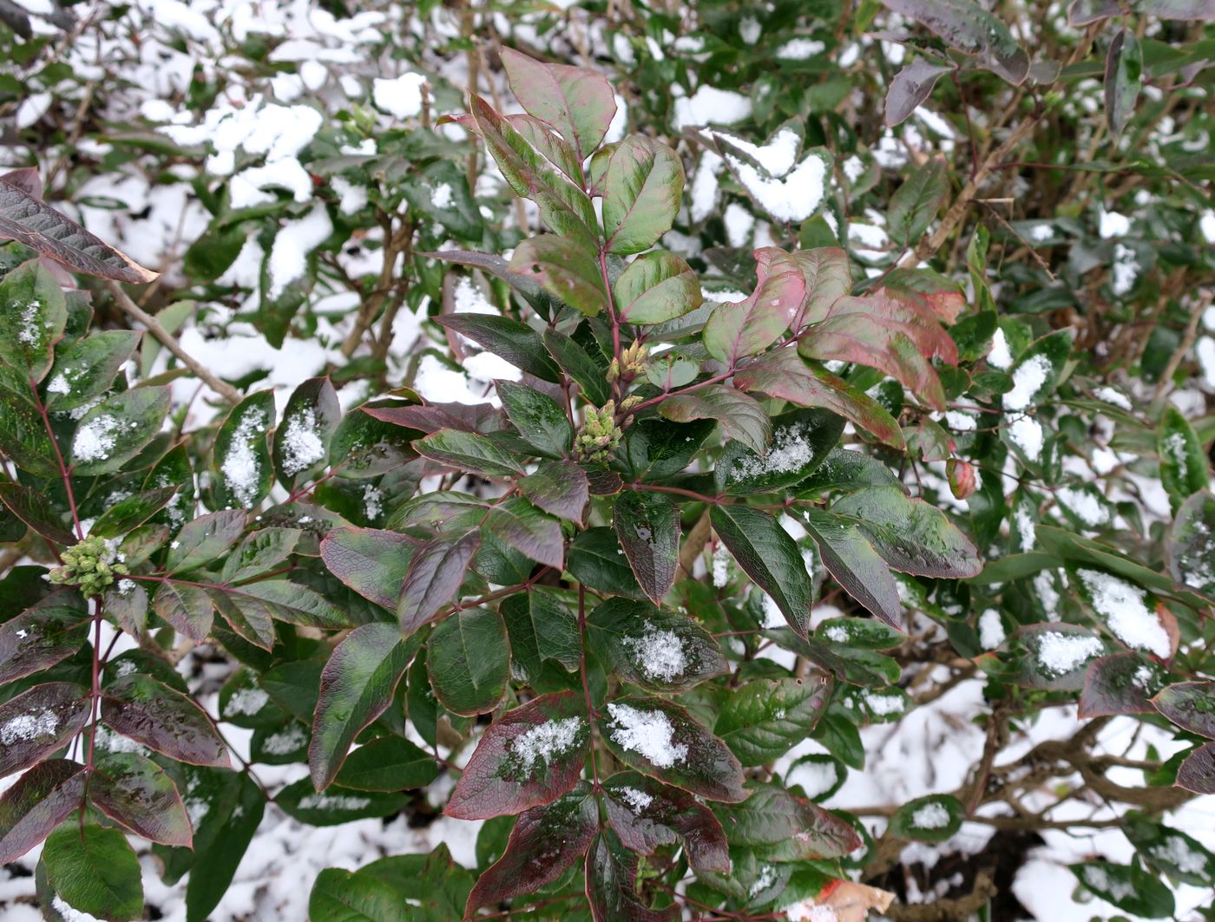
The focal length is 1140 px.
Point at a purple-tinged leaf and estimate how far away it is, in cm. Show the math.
Location: (817, 393)
Opposite edges: (749, 363), (902, 430)
Size in pixels = sqrt((902 - 749)^2 + (430 - 363)^2) = 167 px
Actual size ≈ 6.0 cm
Distance = focal length * actual size / size in pixels = 1140 * 6.0 / 167 = 41.0 cm
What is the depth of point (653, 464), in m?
0.45
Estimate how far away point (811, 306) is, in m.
0.43
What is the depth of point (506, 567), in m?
0.48
